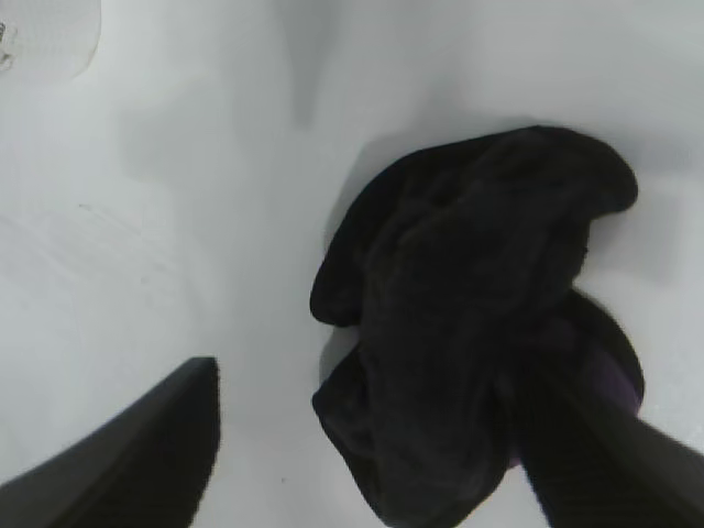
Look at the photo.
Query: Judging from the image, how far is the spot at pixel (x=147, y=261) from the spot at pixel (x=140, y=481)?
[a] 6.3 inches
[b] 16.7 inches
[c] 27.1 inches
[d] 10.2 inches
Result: a
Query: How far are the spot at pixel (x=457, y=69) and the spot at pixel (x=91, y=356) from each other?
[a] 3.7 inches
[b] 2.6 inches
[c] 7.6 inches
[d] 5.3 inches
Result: c
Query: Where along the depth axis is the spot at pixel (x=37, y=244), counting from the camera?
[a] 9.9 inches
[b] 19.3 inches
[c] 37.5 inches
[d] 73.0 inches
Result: a
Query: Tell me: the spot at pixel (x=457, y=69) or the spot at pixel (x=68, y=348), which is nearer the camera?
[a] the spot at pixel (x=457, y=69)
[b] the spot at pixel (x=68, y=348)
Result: a
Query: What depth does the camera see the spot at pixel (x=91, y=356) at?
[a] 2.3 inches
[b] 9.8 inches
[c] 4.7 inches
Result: b
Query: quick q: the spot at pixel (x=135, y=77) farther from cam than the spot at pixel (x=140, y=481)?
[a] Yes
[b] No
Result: a
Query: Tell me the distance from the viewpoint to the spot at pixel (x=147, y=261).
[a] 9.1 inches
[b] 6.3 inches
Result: a
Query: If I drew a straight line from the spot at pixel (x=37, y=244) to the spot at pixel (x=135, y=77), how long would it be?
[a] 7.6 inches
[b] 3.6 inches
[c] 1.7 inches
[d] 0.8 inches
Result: b
